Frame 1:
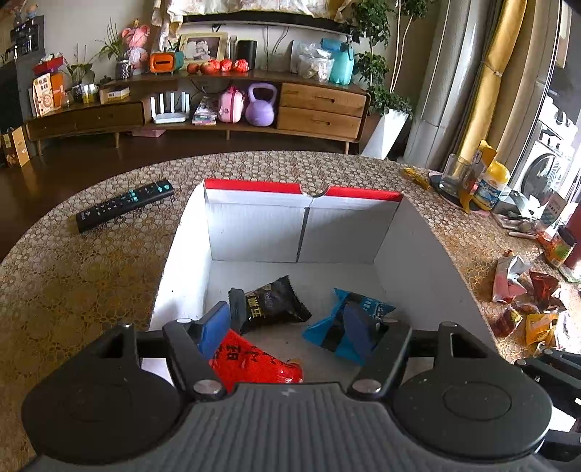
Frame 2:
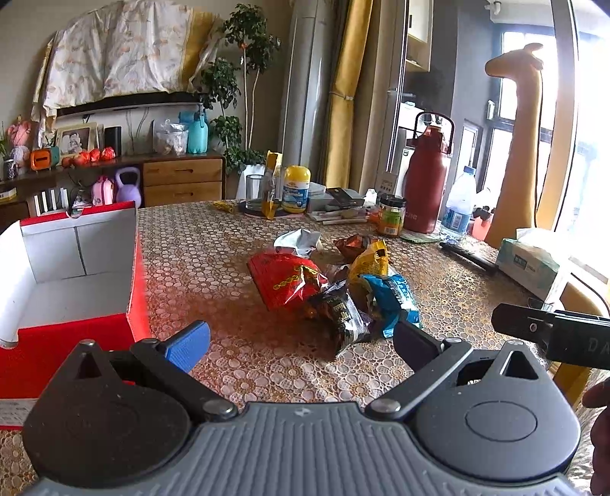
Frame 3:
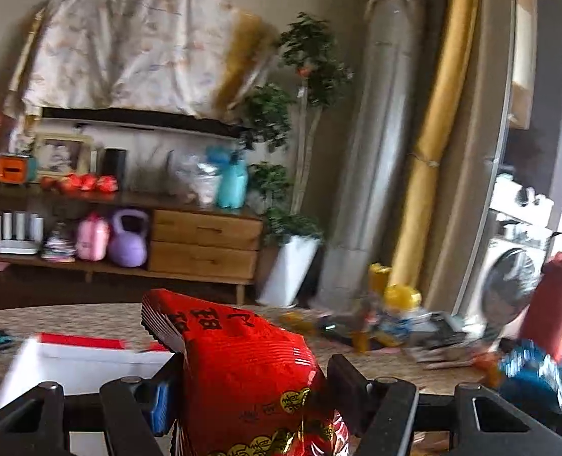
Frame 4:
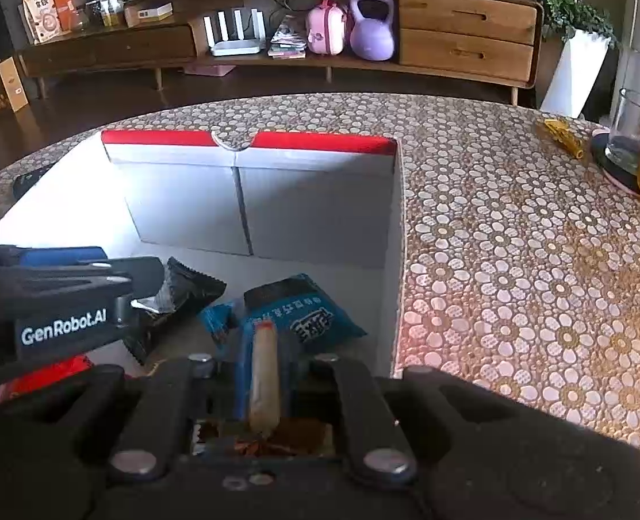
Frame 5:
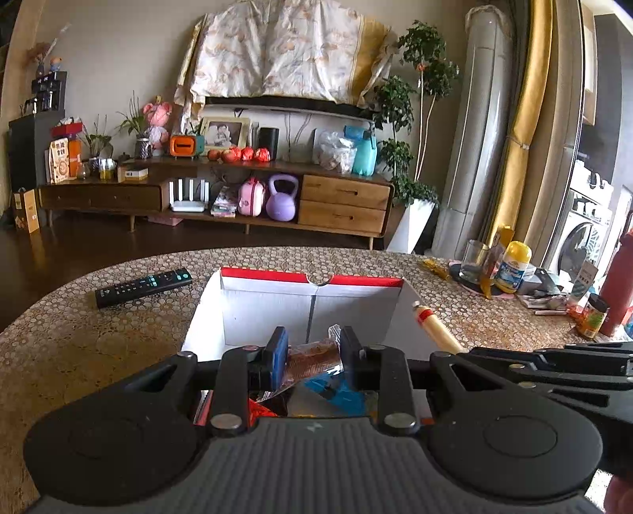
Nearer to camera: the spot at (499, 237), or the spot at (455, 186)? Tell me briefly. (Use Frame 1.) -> Pretty sure it's the spot at (499, 237).
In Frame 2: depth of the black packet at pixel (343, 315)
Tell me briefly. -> Depth: 28.5 cm.
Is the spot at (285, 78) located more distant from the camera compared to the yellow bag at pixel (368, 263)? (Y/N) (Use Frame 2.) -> Y
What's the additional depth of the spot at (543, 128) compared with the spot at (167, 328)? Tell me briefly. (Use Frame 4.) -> Estimated 20.9 cm.
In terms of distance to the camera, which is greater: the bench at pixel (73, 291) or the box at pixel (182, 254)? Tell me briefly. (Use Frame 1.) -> The farther one is the bench.
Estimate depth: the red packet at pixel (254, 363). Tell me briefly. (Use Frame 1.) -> 16.3 cm.
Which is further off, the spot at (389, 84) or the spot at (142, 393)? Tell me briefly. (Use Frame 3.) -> The spot at (389, 84), by depth.
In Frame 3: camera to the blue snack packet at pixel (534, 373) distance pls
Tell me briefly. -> Around 17.5 cm.
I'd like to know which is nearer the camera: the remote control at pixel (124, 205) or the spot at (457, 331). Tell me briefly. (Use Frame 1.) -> The closer one is the spot at (457, 331).
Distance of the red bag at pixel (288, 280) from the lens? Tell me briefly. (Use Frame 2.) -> Maybe 29.9 cm.
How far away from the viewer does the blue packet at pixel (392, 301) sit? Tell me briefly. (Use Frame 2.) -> Roughly 32.3 cm.
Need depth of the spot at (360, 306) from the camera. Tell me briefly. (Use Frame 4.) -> The camera is 28.4 cm from the spot at (360, 306).
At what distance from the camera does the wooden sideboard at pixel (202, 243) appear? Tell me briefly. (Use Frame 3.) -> I'd estimate 167.4 cm.
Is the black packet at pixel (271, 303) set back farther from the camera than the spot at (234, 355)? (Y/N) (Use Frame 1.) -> Y
